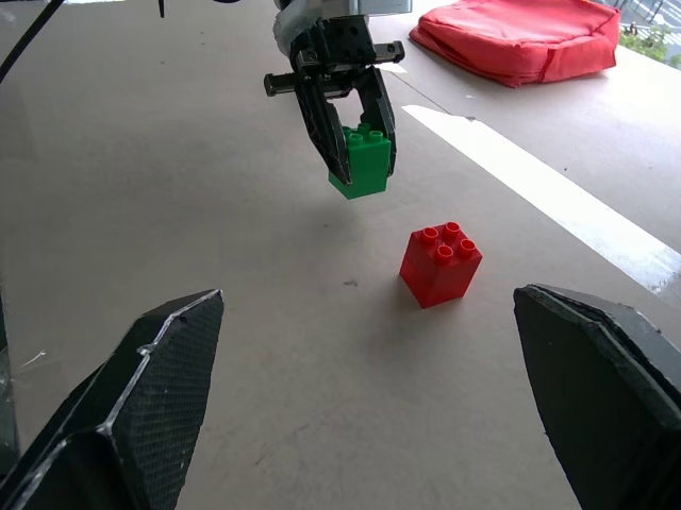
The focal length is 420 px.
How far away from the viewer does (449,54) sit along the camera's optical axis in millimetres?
524

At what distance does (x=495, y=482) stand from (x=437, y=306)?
9.8 cm

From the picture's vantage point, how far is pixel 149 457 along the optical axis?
0.210 ft

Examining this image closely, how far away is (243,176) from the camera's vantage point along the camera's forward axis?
1.058 ft

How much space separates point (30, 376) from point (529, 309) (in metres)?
0.226

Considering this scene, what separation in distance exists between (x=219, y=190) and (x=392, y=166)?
127 millimetres

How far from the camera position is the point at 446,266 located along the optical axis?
226mm

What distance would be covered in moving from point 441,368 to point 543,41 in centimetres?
46.5

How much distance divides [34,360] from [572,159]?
1.412 feet

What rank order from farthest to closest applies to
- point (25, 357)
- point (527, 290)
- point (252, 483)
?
point (25, 357)
point (252, 483)
point (527, 290)

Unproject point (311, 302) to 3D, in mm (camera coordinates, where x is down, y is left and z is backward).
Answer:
(27, 14, -245)

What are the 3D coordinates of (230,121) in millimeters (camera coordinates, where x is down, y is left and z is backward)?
(-123, 95, -378)

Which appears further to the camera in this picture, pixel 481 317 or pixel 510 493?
pixel 481 317

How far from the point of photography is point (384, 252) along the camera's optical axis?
27.8 cm

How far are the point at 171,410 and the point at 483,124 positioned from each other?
41.6cm

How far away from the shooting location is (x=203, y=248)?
0.879ft

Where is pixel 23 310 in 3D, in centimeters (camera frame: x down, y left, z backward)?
(2.9, 17.1, -22.6)

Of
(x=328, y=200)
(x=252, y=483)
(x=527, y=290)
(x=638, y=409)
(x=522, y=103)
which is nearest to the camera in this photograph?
(x=638, y=409)

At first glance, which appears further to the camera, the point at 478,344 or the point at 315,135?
the point at 315,135

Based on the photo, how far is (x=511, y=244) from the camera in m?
0.291

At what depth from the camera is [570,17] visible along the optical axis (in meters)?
0.559

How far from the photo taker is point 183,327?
7.8 centimetres
